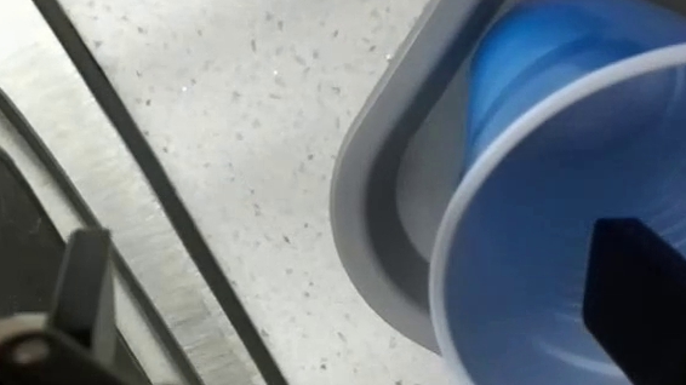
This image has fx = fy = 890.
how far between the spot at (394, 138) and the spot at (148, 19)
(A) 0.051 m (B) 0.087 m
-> (B)
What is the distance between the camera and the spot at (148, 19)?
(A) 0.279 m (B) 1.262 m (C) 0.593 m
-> (A)
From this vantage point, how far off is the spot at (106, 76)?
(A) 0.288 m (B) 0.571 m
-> (A)
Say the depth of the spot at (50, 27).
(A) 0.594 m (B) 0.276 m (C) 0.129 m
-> (B)
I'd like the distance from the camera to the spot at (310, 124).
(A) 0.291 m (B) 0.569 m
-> (A)
